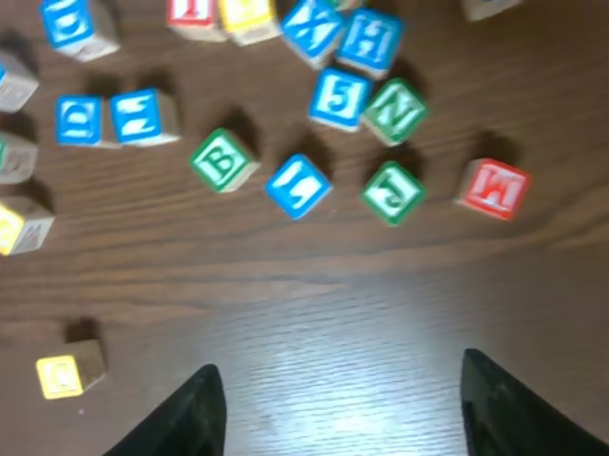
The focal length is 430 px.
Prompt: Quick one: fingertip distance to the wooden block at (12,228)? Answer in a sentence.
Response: Measured at the fingertips, my distance to the wooden block at (12,228) is 11.7 inches.

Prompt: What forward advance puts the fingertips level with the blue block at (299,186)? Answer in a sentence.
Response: To be level with the blue block at (299,186), the gripper must still advance 7.3 inches.

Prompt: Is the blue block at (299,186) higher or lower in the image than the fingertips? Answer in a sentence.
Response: The blue block at (299,186) is higher in the image.

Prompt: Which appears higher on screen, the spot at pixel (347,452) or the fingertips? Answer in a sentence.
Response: In the image, the fingertips appear higher than the spot at pixel (347,452).

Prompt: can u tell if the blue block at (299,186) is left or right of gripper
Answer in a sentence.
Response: The blue block at (299,186) lies to the gripper's left.

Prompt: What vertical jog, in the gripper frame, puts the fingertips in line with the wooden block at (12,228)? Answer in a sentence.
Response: The gripper's vertical error to the wooden block at (12,228), expressed in its own frame, is 1.8 inches down.

